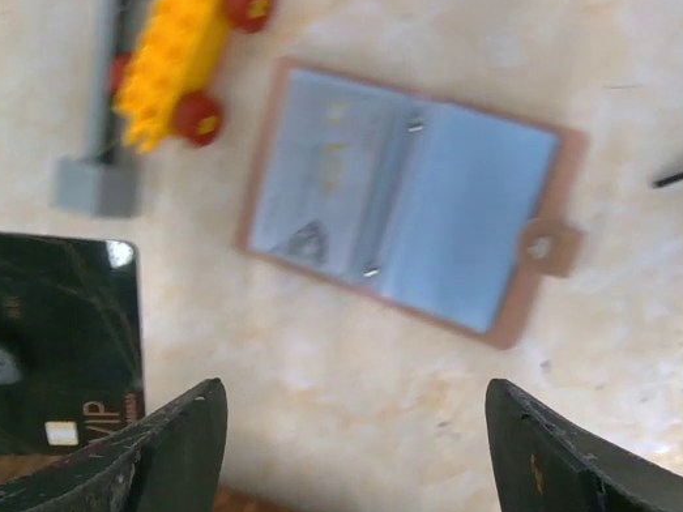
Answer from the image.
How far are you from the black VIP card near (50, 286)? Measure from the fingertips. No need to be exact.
9 centimeters
